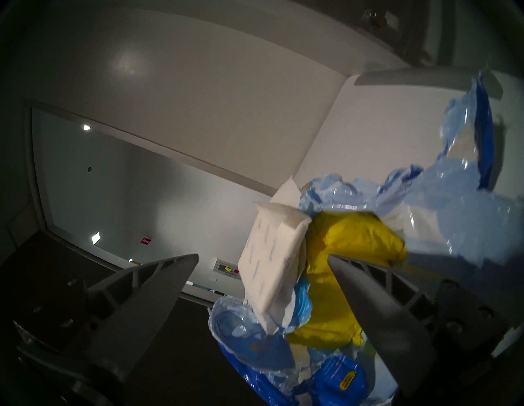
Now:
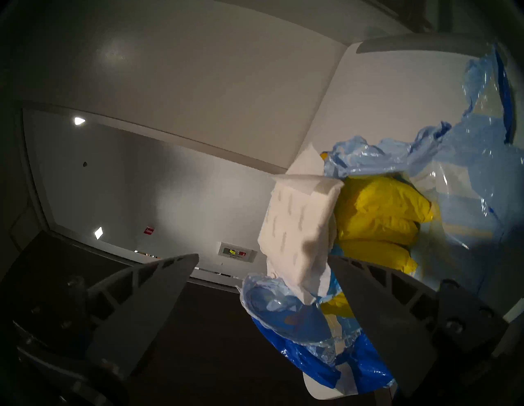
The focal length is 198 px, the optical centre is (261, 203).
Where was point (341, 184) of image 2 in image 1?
[309, 220]
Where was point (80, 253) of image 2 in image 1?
[74, 256]
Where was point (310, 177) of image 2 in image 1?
[284, 211]
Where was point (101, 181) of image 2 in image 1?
[103, 187]
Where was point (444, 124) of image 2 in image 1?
[414, 167]
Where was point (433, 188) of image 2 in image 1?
[402, 229]
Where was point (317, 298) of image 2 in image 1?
[280, 328]
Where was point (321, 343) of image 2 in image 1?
[279, 372]
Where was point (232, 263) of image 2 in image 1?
[226, 281]
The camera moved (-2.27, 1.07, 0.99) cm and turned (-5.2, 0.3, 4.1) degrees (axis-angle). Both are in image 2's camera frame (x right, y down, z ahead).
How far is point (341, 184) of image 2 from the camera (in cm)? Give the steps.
Match in image 1: (309, 220)
Lens distortion: small
With the camera's turn undone = (309, 220) rotated by (5.2, -0.3, -4.1) degrees = (308, 199)
Parallax in x = 308 − 341 = -33 px
Pixels from centre = 308 − 261 = 47 px
Depth = (focal length × move right − pixels from centre × move ahead) ÷ parallax = (198 × (-2.27) − 47 × 0.99) ÷ (-33) = (-449.46 − 46.53) ÷ (-33) = -495.99 ÷ (-33) = 15.0 cm
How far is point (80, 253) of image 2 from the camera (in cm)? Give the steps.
Match in image 1: (74, 256)
Lens distortion: too large to triangulate
Depth ≈ 106.5 cm
